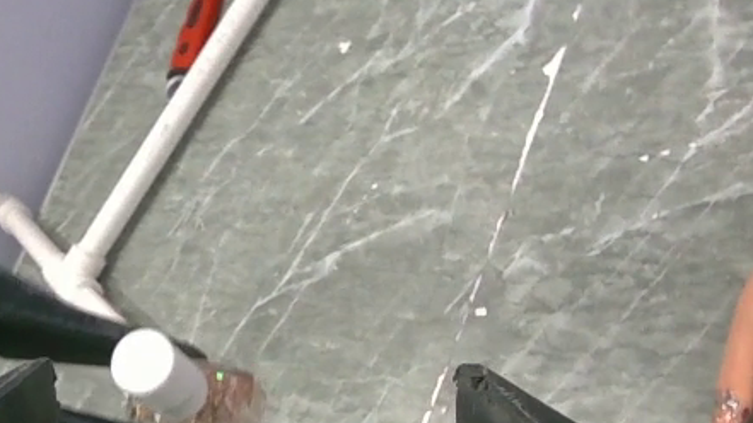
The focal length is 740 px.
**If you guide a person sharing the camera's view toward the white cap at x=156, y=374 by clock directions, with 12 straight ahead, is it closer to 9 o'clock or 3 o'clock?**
9 o'clock

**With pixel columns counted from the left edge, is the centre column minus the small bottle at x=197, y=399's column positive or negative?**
positive

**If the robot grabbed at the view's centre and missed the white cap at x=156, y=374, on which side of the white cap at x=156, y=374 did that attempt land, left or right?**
right

